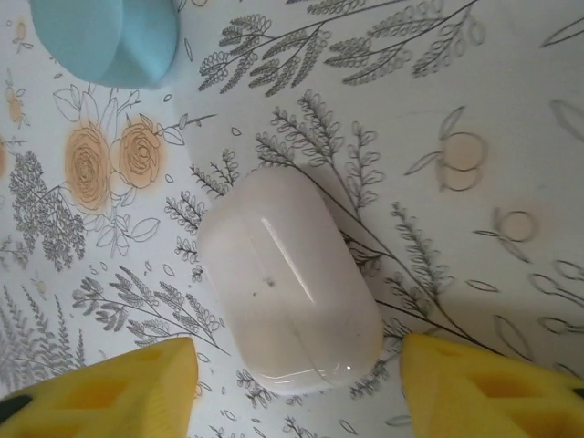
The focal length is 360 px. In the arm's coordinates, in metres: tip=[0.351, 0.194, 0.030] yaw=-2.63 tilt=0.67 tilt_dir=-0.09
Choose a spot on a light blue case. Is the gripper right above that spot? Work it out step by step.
Light blue case: at (104, 36)
Spot straight below the gripper: (299, 354)
Error right in the picture ≈ -0.060 m
Error up in the picture ≈ 0.091 m
Picture right, in the arm's axes = (cos(yaw), sin(yaw)) = (cos(-2.63), sin(-2.63)) = (-0.872, -0.490)
Picture up, in the arm's axes = (-sin(yaw), cos(yaw)) = (0.490, -0.872)
Move = error right × picture right + error up × picture up = -0.060 × (-0.872, -0.490) + 0.091 × (0.490, -0.872) = (0.097, -0.050) m
New position = tip + move = (0.351, 0.194) + (0.097, -0.050) = (0.448, 0.144) m
Length of the move = √(0.097² + (-0.050)²) = 0.109 m
Lined up (within 0.02 m)? 0.109 ≥ 0.02, so no
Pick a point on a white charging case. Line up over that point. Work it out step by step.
White charging case: at (287, 287)
Spot straight below the gripper: (299, 354)
Error right in the picture ≈ 0.001 m
Error up in the picture ≈ 0.020 m
Picture right, in the arm's axes = (cos(yaw), sin(yaw)) = (cos(-2.63), sin(-2.63)) = (-0.872, -0.490)
Picture up, in the arm's axes = (-sin(yaw), cos(yaw)) = (0.490, -0.872)
Move = error right × picture right + error up × picture up = 0.001 × (-0.872, -0.490) + 0.020 × (0.490, -0.872) = (0.009, -0.018) m
New position = tip + move = (0.351, 0.194) + (0.009, -0.018) = (0.360, 0.176) m
Length of the move = √(0.009² + (-0.018)²) = 0.02012 m
Lined up before the move (within 0.02 m)? 0.02012 ≥ 0.02, so no
